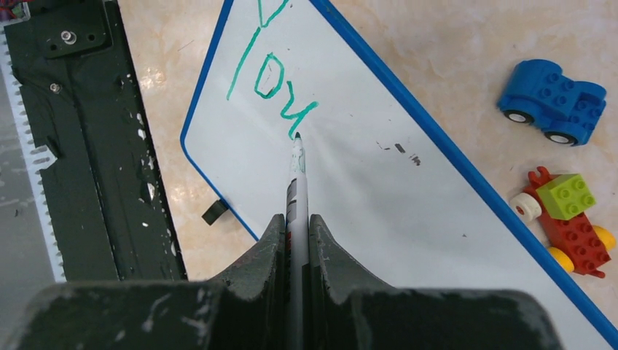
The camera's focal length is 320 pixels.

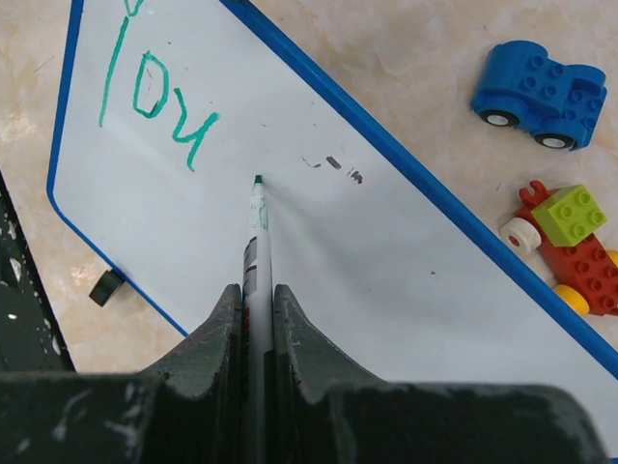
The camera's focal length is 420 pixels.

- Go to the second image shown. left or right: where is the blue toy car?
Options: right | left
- right
